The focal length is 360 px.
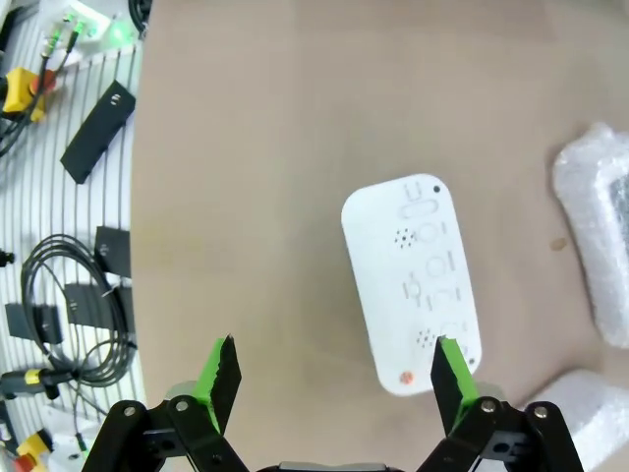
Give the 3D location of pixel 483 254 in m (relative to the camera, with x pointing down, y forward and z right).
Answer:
(0.007, 0.248, 0.127)

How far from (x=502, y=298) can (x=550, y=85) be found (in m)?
0.185

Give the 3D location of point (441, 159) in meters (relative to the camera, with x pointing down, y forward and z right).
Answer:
(-0.063, 0.249, 0.095)

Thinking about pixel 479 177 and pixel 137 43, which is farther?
pixel 137 43

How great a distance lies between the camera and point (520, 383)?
24.7cm

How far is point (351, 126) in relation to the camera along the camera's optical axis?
0.257m

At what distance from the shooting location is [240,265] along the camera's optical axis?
27.1cm

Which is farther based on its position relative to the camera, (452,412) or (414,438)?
(414,438)

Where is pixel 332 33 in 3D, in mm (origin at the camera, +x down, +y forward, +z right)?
(-170, 255, 15)

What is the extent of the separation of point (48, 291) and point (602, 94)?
761 mm

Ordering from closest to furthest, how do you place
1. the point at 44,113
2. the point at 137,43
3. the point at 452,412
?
the point at 452,412, the point at 137,43, the point at 44,113

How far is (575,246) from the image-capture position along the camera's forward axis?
0.779 feet

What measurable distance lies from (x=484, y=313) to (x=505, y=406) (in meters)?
0.175

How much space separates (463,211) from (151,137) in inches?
10.27

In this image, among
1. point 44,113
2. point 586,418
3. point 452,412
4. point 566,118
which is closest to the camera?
point 452,412

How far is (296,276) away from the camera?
266 mm

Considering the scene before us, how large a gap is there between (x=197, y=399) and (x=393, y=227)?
0.152m

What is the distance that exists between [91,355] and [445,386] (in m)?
0.520

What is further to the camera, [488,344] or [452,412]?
[488,344]

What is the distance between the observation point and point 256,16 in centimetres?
26.2

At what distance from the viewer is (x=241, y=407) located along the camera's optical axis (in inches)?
10.85

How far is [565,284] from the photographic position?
0.240 m

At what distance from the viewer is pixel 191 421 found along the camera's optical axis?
3.35 inches
